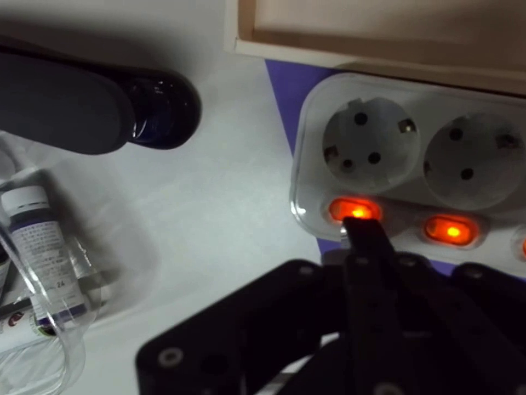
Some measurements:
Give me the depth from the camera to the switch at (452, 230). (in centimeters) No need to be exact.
approximately 17 centimeters
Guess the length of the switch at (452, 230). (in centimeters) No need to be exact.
approximately 2 centimeters
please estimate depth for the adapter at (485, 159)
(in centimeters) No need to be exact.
approximately 18 centimeters
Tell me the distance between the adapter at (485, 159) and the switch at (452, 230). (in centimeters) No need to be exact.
approximately 4 centimeters
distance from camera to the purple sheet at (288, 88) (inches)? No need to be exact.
approximately 8 inches
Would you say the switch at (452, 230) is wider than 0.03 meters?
no
